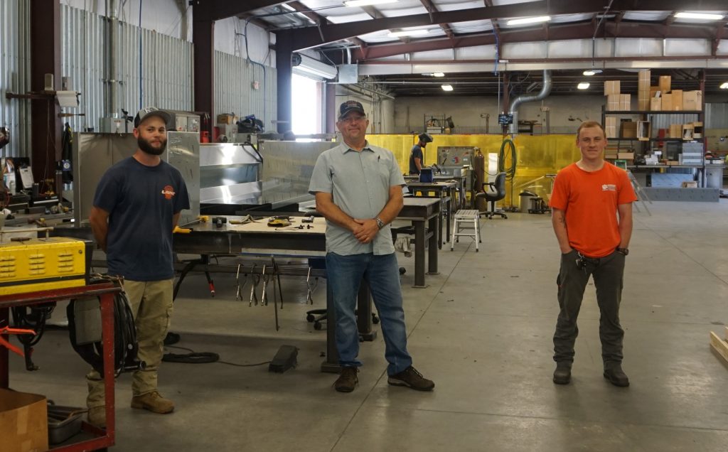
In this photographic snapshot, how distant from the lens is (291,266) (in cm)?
527

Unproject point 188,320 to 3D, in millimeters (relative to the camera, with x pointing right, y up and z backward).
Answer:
(-1411, -759, -5977)

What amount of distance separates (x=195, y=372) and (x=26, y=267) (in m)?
1.86

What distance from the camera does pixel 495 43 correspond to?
19203mm

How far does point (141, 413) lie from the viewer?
3.79 m

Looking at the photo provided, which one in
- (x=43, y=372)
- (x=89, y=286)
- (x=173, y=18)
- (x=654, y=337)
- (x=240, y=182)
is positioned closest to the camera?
(x=89, y=286)

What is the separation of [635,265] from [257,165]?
205 inches

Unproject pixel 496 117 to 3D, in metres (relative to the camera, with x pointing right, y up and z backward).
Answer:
(5.05, 4.13, -28.27)

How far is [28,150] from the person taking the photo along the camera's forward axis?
8469 mm

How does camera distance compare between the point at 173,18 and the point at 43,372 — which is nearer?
the point at 43,372

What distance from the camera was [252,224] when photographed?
5188mm

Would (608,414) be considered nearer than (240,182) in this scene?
Yes

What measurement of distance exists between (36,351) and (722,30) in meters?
18.2

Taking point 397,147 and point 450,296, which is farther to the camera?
point 397,147

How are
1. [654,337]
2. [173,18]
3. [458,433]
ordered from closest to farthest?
1. [458,433]
2. [654,337]
3. [173,18]

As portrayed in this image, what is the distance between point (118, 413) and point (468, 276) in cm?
490

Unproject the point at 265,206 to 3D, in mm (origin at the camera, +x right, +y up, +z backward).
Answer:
(-1023, 203, -7711)

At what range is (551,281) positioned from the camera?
25.3 feet

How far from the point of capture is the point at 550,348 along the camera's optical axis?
5137mm

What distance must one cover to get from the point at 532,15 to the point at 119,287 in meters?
13.8

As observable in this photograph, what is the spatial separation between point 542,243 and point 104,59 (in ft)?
21.5

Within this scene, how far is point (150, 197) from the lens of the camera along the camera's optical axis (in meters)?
3.63

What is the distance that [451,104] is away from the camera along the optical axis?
28.8m
